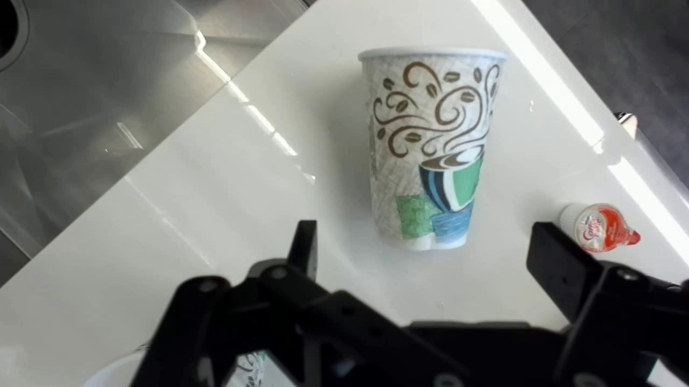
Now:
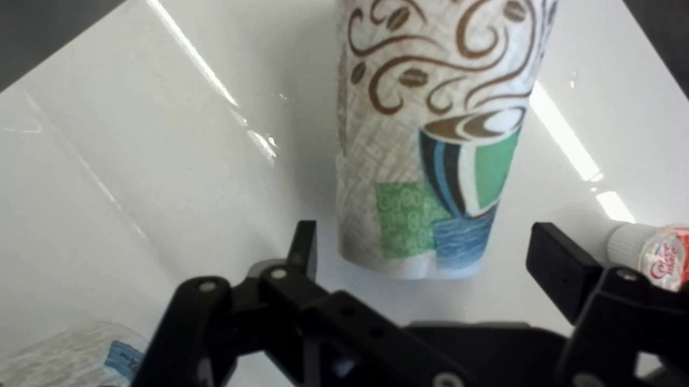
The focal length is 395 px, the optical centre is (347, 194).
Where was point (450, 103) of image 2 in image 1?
[435, 150]
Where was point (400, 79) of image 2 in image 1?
[405, 138]
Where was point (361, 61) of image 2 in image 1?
[383, 127]
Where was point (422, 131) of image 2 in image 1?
[420, 166]
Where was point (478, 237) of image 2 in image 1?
[461, 222]
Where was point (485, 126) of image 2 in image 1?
[457, 159]
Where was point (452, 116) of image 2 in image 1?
[437, 156]
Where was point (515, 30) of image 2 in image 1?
[469, 106]
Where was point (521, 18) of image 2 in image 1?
[472, 100]
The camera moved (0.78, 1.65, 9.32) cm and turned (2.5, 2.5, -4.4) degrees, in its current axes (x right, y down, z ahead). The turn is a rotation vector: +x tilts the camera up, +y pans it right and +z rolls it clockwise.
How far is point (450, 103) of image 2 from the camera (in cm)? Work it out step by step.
Match in image 1: (435, 150)
Lens distortion: small
Without the rotation = (435, 150) rotated by (-2.5, -2.5, 4.4) degrees = (419, 174)
Shift in y = 174 - 103 = 71 px
Pixels from centre = 174 - 194 = -20 px
Depth = (focal length * move down - pixels from centre * move ahead) / shift = (395 * 1.65 - (-20) * 9.32) / 71 = (651.75 - (-186.4)) / 71 = 838.15 / 71 = 11.8 cm
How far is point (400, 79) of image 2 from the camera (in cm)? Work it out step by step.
Match in image 1: (405, 138)
Lens distortion: small
Without the rotation = (405, 138) rotated by (-2.5, -2.5, 4.4) degrees = (391, 160)
Shift in y = 160 - 79 = 81 px
Pixels from centre = 160 - 194 = -34 px
Depth = (focal length * move down - pixels from centre * move ahead) / shift = (395 * 1.65 - (-34) * 9.32) / 81 = (651.75 - (-316.88)) / 81 = 968.63 / 81 = 12.0 cm
